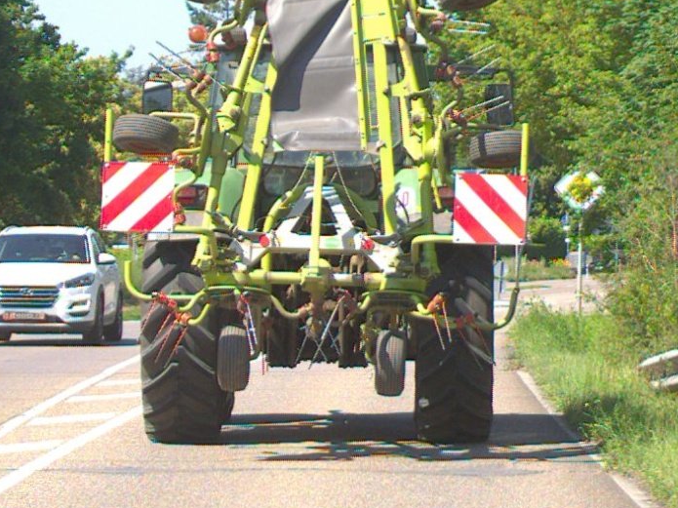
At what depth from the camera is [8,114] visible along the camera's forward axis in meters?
77.1

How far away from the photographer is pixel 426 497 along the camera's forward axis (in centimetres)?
1758

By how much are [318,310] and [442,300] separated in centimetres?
195

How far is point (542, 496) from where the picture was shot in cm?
1796

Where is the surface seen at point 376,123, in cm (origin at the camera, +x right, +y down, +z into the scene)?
(22, -75, 1928)

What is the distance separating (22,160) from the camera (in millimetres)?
78808

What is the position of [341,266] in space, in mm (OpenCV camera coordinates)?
(18, 80, 21729)

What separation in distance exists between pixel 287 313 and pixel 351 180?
1.21 meters

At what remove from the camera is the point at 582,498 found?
17.6 metres

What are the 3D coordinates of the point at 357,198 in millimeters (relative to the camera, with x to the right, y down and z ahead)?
(114, -340, 20577)

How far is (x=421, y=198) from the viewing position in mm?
20053

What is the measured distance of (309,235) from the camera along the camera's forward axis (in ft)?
65.5

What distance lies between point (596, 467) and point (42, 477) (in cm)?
346

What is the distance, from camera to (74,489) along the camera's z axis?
18081 mm

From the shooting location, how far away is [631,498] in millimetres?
17850
